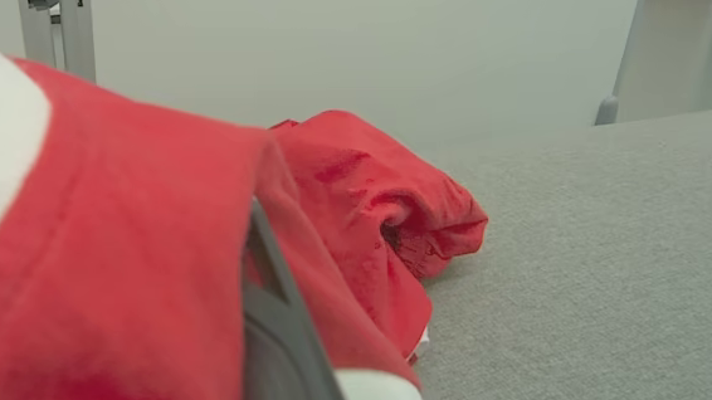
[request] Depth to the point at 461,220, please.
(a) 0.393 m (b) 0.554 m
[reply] a
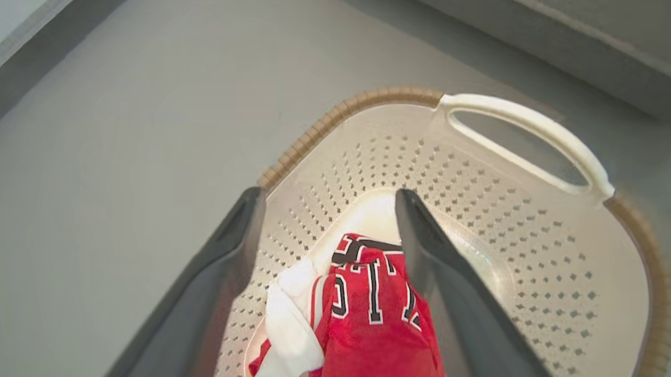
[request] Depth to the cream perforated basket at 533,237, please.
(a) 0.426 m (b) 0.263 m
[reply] b
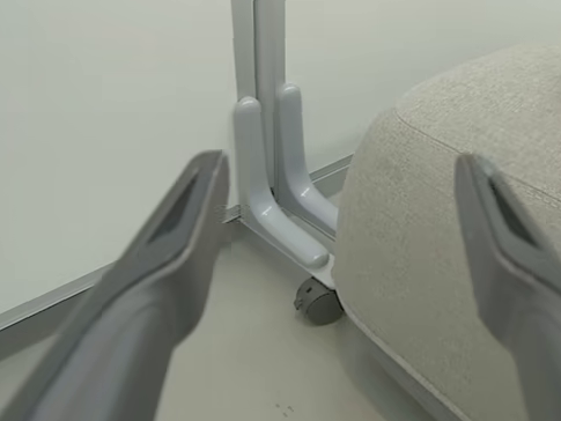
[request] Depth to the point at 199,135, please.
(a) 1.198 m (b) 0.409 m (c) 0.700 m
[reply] c
